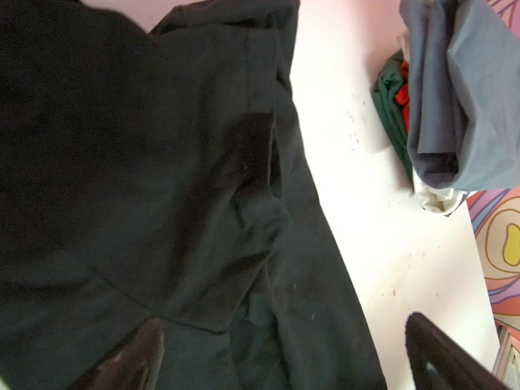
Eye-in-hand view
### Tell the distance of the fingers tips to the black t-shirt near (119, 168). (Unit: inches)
4.9

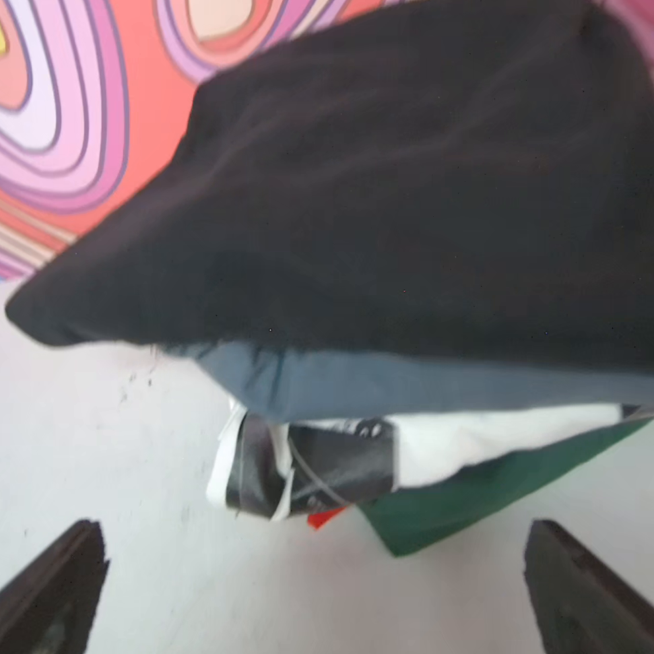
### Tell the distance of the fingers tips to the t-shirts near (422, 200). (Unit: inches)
3.8

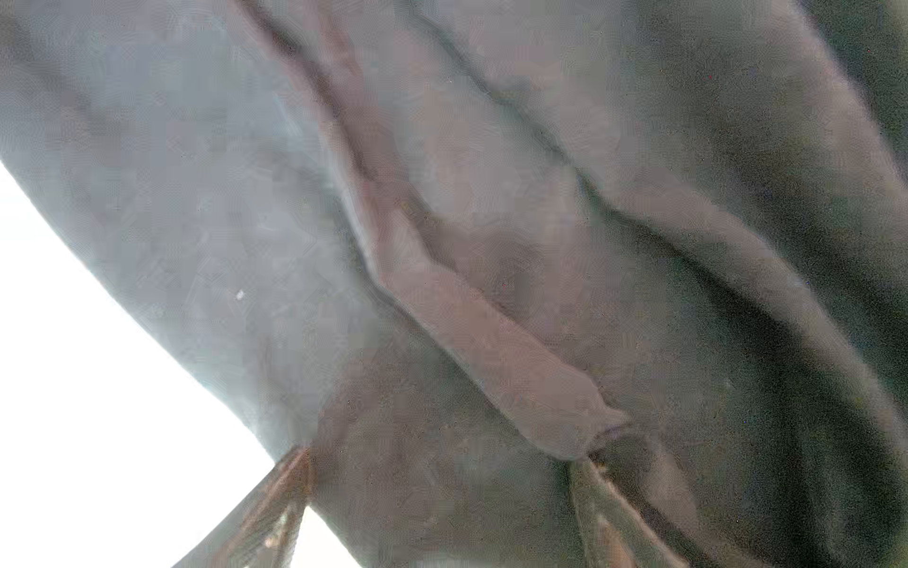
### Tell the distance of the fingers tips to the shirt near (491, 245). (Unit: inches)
2.5

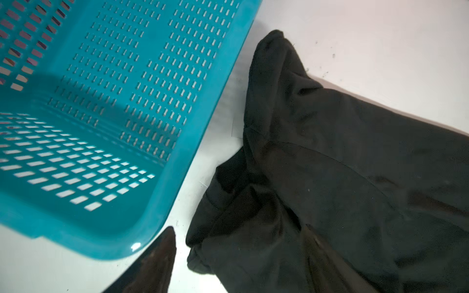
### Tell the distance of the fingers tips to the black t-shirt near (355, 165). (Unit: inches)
7.0

